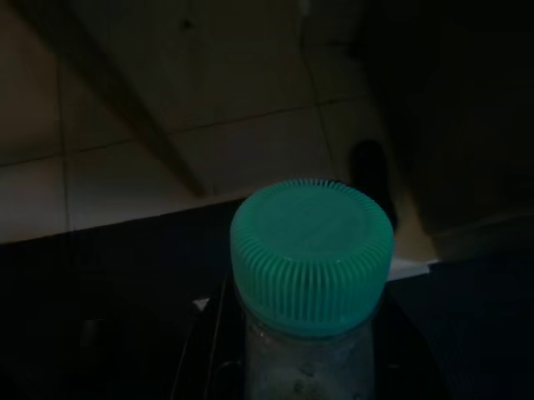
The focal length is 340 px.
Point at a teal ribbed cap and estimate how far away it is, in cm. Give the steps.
Pixel: (312, 239)
Endpoints: (232, 257), (390, 257)
Size in pixels = 390 - 232 = 158 px
Physical size ≈ 3.1 cm
Depth = focal length * physical size / size in pixels = 340 * 3.1 / 158 = 6.7 cm
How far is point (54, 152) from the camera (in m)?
0.580
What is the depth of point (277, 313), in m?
0.063
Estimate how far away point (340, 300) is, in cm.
6.1
